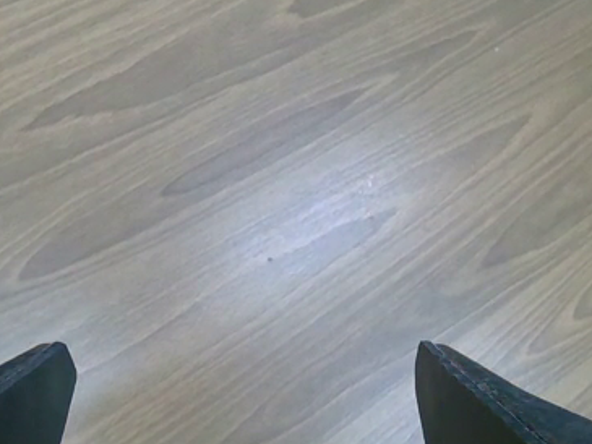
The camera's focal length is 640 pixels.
How far back from the lens is the spot at (396, 425)? About 38.7 cm.
What's the distance between the spot at (221, 237) and the spot at (52, 72)? ~14.2 cm
how far away is the spot at (148, 38) from the camera in this shot It's roughly 40.8 cm from the lens.
Say whether the spot at (221, 237) is located less than 60 cm from the camera that shot this. Yes
Measure the spot at (396, 425) to the spot at (372, 303), straight line. Somewhere around 7.7 cm.
